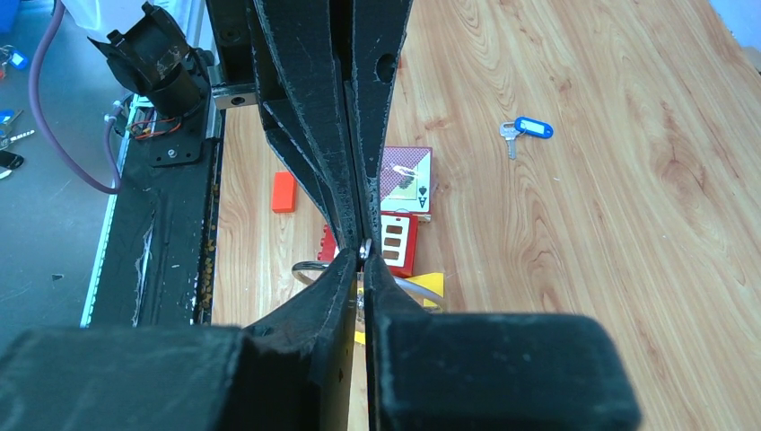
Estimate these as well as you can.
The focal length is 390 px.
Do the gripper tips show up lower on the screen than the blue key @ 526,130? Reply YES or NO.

YES

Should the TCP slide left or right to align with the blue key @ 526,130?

right

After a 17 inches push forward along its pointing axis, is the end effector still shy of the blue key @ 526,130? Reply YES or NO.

NO

